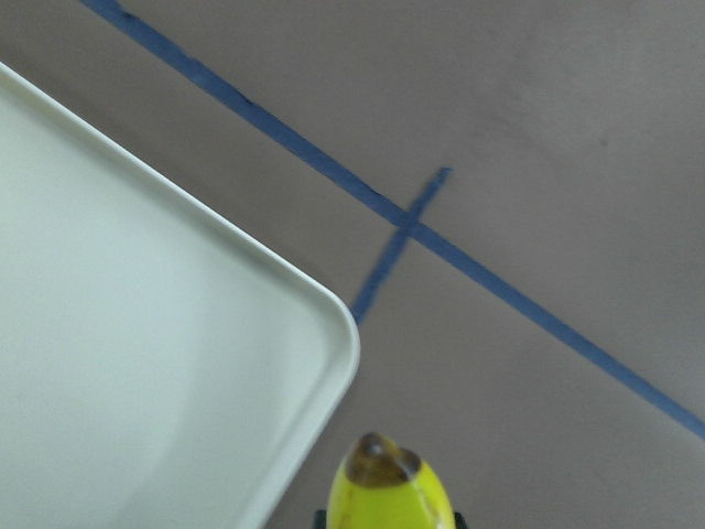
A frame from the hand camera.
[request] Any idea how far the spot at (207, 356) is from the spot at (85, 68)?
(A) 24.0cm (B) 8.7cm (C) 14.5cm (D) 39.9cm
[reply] C
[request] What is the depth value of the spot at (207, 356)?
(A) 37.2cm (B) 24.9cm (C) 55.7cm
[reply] B
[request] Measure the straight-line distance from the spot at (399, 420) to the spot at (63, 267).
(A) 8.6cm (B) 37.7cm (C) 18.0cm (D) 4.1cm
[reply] C
